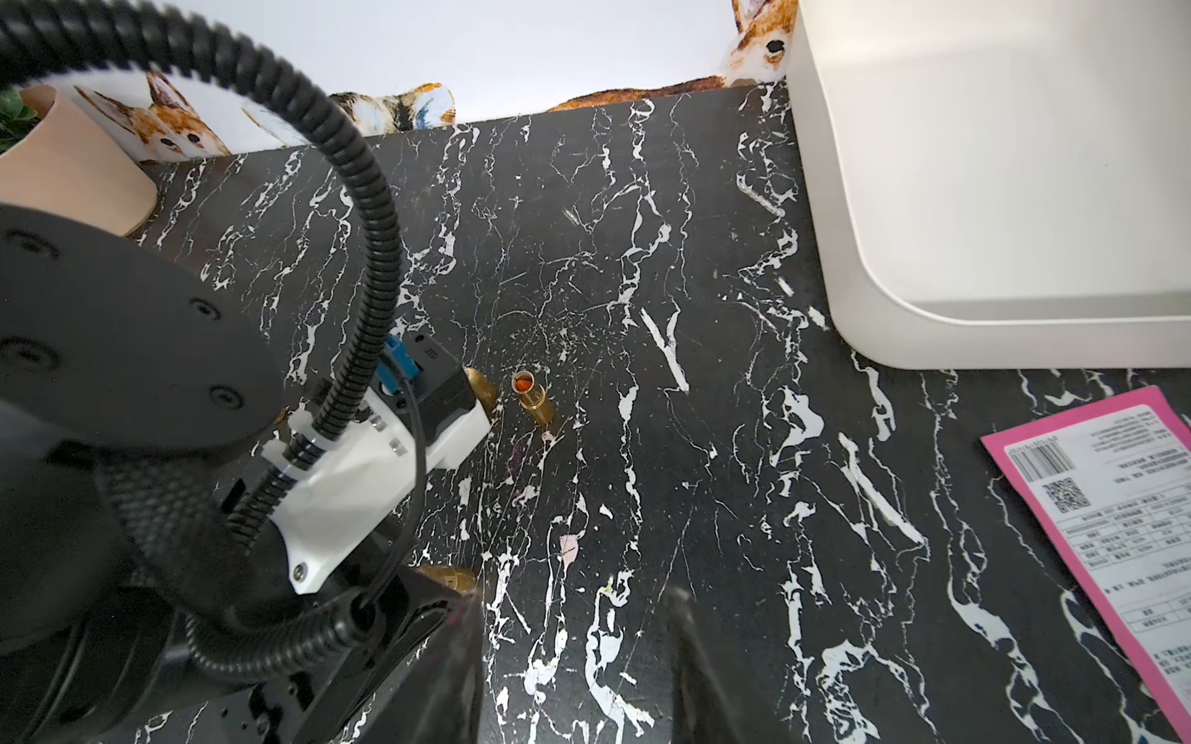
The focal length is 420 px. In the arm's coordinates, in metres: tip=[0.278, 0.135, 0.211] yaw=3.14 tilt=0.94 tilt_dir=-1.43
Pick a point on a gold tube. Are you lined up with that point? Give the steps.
Gold tube: pixel (543, 409)
Spot straight below the gripper: (639, 604)
Error right in the picture ≈ -0.063 m
Error up in the picture ≈ 0.122 m
Picture right, in the arm's axes = (cos(yaw), sin(yaw)) = (cos(3.14), sin(3.14)) = (-1.000, 0.002)
Picture up, in the arm's axes = (-sin(yaw), cos(yaw)) = (-0.002, -1.000)
Move = error right · picture right + error up · picture up = -0.063 · (-1.000, 0.002) + 0.122 · (-0.002, -1.000) = (0.063, -0.122) m
Target = tip + move = (0.278, 0.135) + (0.063, -0.122) = (0.341, 0.013) m
Length of the move = √(0.063² + (-0.122)²) = 0.137 m
Lined up (within 0.02 m)? 0.137 ≥ 0.02, so no
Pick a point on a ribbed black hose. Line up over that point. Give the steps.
Ribbed black hose: pixel (93, 32)
Spot straight below the gripper: (639, 604)
Error right in the picture ≈ -0.059 m
Error up in the picture ≈ 0.074 m
Picture right, in the arm's axes = (cos(yaw), sin(yaw)) = (cos(3.14), sin(3.14)) = (-1.000, 0.002)
Picture up, in the arm's axes = (-sin(yaw), cos(yaw)) = (-0.002, -1.000)
Move = error right · picture right + error up · picture up = -0.059 · (-1.000, 0.002) + 0.074 · (-0.002, -1.000) = (0.059, -0.074) m
Target = tip + move = (0.278, 0.135) + (0.059, -0.074) = (0.337, 0.061) m
Length of the move = √(0.059² + (-0.074)²) = 0.095 m
Already lined up (within 0.02 m)? 0.095 ≥ 0.02, so no
